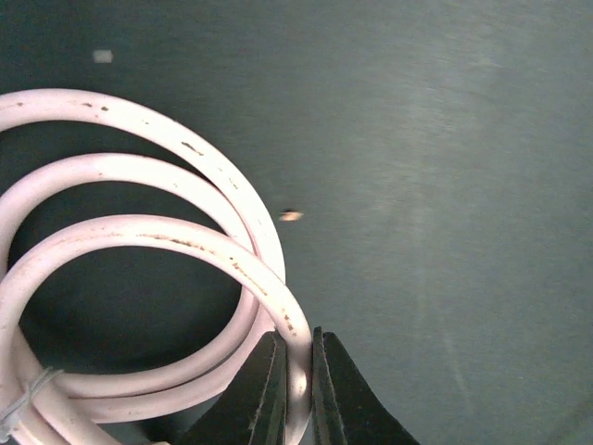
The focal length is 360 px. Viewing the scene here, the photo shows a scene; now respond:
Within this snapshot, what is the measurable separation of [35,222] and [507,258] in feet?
0.490

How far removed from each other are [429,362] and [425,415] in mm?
32

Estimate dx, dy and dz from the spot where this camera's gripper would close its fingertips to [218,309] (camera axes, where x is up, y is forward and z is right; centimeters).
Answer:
(0.6, 2.1, -2.6)

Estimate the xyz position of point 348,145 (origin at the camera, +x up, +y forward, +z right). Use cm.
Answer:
(2.3, 10.3, 1.5)

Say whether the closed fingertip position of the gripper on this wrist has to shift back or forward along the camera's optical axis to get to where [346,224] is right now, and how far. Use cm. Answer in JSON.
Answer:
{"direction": "forward", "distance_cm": 1.8}

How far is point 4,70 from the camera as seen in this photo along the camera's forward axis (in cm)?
8.4

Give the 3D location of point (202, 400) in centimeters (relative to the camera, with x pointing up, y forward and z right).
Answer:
(-5.7, 11.7, -3.1)

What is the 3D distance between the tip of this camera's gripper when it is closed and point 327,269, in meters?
0.031

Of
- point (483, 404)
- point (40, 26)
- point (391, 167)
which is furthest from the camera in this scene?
point (483, 404)

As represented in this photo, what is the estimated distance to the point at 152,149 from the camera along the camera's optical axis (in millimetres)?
94

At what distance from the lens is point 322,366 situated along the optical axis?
7.6 centimetres

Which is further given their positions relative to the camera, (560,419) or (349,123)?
(560,419)

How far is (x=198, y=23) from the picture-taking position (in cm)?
8.6

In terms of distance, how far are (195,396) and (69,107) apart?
0.296 feet

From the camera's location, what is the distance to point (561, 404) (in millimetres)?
169

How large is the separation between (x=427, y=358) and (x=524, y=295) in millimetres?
44

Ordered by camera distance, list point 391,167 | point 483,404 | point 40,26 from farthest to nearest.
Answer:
1. point 483,404
2. point 391,167
3. point 40,26

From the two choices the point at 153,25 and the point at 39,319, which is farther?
the point at 39,319

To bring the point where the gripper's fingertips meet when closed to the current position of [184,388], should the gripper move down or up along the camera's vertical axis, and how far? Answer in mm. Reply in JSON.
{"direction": "down", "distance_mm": 20}

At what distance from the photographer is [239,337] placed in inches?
4.47

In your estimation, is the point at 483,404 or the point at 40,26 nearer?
the point at 40,26

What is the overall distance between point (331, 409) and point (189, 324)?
6.8 cm

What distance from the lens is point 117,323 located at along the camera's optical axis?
11.3 centimetres

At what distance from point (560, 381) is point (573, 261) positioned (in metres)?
0.065

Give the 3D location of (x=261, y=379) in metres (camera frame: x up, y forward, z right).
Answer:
(-0.029, 0.068, -0.007)

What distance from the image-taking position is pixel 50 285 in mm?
105

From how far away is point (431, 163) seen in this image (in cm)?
10.9
